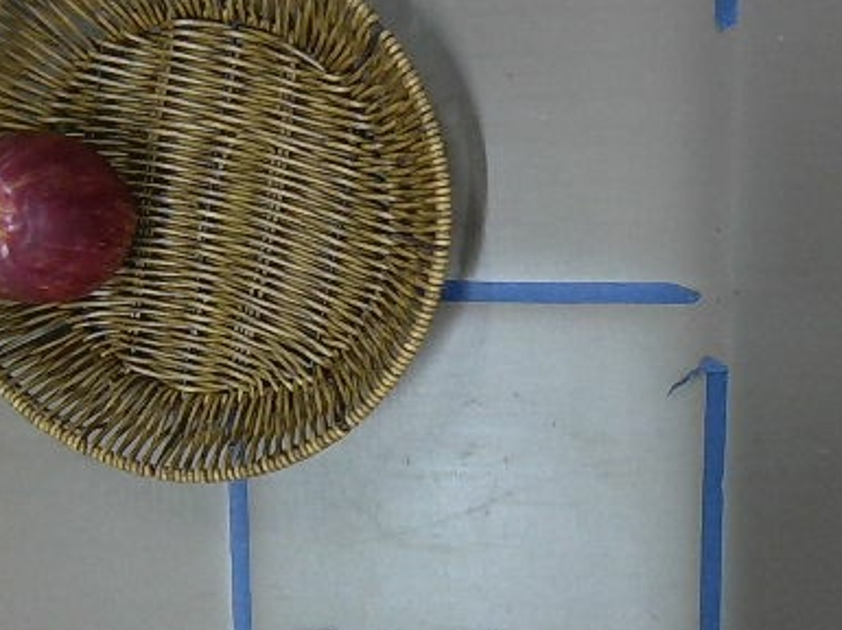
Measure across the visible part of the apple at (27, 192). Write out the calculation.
Actual span ~ 7.1 cm
Edges: (27, 134), (27, 300)
Span in pixels = 300 - 134 = 166 px
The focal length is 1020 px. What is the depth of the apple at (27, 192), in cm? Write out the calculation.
Distance from the camera = focal length * actual span / span in pixels = 1020 * 7.1 / 166 = 43.6 cm
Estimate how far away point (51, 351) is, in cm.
49.4
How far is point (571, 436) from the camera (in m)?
0.493
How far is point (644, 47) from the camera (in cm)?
46.3
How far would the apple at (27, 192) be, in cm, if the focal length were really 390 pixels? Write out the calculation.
Distance from the camera = focal length * actual span / span in pixels = 390 * 7.1 / 166 = 16.7 cm
